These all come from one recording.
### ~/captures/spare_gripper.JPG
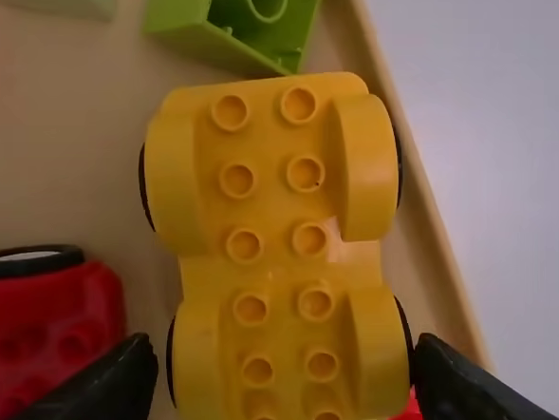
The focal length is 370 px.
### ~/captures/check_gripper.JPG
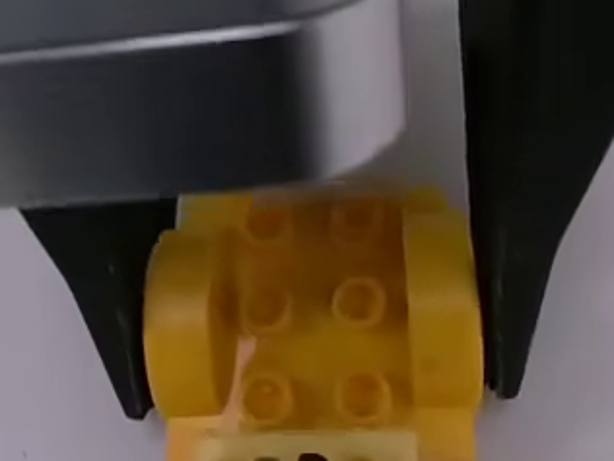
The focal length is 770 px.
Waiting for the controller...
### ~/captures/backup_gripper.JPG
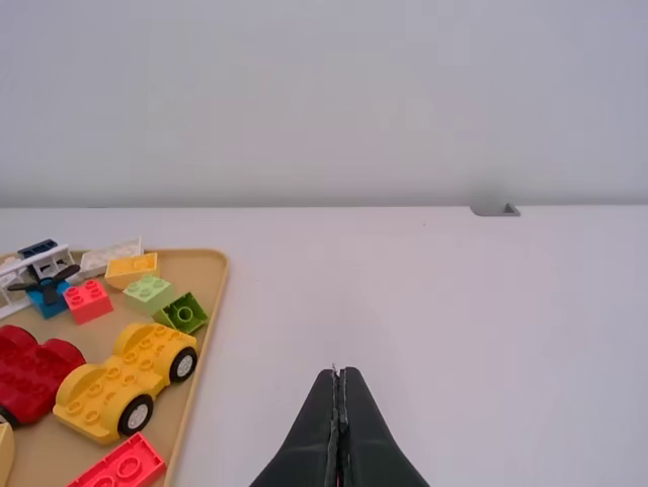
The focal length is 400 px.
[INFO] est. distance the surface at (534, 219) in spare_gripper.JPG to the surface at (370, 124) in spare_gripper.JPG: 8 cm
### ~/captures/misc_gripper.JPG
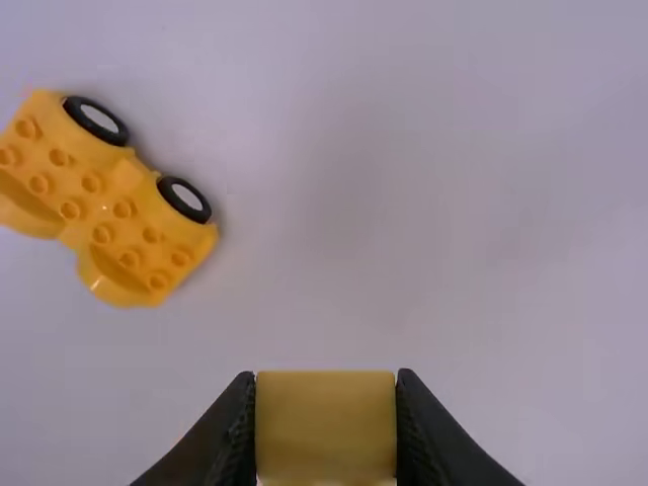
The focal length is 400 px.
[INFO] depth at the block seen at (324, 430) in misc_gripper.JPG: 8 cm
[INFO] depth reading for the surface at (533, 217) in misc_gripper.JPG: 19 cm
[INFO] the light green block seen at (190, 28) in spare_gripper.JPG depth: 9 cm
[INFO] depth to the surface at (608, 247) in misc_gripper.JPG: 20 cm
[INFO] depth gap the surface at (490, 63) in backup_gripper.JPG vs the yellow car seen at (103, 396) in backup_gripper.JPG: 22 cm
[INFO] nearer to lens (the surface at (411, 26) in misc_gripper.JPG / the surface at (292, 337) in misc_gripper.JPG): The surface at (411, 26) in misc_gripper.JPG
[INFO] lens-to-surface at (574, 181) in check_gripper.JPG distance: 10 cm
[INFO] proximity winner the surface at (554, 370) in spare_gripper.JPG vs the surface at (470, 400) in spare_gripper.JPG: The surface at (470, 400) in spare_gripper.JPG
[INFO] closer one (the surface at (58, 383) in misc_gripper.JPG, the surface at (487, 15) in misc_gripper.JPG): The surface at (487, 15) in misc_gripper.JPG
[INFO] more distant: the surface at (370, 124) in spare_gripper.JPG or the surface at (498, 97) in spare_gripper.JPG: The surface at (498, 97) in spare_gripper.JPG
